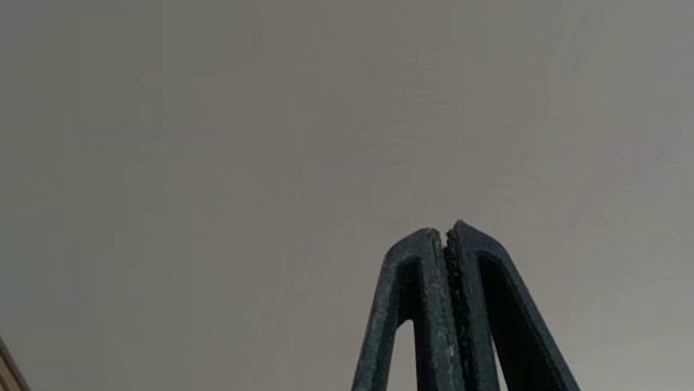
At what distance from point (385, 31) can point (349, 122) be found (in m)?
0.077

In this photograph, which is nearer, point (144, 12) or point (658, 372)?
point (144, 12)

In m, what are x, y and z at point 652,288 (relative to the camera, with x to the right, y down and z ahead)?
(0.267, 0.081, 0.666)

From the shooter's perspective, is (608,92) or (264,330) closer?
(608,92)

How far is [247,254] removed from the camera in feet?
2.300

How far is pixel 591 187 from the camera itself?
0.618 m

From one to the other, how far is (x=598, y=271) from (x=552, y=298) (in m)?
0.048

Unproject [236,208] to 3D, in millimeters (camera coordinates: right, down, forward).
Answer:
(-92, 13, 673)

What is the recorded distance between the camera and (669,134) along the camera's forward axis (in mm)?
583

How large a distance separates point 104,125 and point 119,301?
19.5 centimetres

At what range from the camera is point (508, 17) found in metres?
0.551

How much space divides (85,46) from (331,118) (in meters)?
0.189

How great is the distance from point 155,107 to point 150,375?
0.319 meters

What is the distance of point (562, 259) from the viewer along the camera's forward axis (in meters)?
0.659

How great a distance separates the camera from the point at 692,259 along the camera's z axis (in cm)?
64.2

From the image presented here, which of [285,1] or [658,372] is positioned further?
[658,372]

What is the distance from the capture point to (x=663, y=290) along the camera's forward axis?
26.21 inches

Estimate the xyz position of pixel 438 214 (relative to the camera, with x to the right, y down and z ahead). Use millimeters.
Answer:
(78, 18, 651)

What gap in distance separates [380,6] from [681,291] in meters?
0.356

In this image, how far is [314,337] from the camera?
0.750 metres

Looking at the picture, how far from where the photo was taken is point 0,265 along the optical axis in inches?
29.36
